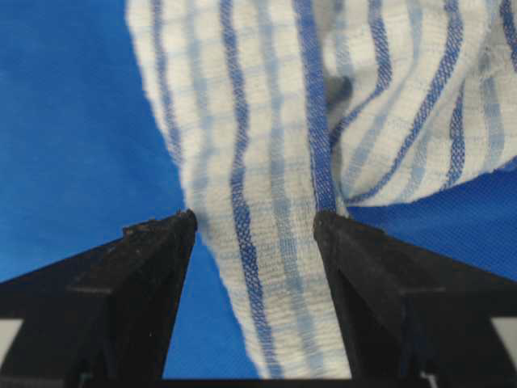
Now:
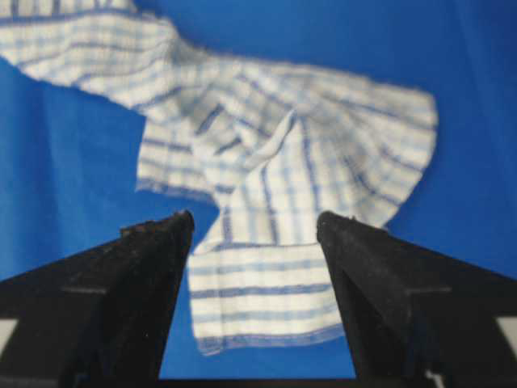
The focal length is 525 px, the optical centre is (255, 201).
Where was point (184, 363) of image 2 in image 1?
hidden
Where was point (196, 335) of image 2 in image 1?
hidden
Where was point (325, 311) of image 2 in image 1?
hidden
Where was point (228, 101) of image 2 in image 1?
out of view
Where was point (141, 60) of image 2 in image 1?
out of view
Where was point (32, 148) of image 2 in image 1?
out of view
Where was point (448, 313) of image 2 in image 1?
on the gripper
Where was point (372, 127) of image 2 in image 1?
out of view
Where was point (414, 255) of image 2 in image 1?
on the gripper
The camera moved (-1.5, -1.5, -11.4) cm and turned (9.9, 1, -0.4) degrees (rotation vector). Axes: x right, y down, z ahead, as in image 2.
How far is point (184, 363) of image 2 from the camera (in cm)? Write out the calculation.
Match in image 1: hidden, so can't triangulate
Estimated depth ≈ 30.7 cm
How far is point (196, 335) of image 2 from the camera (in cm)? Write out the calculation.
Match in image 1: hidden, so can't triangulate
Estimated depth ≈ 30.8 cm
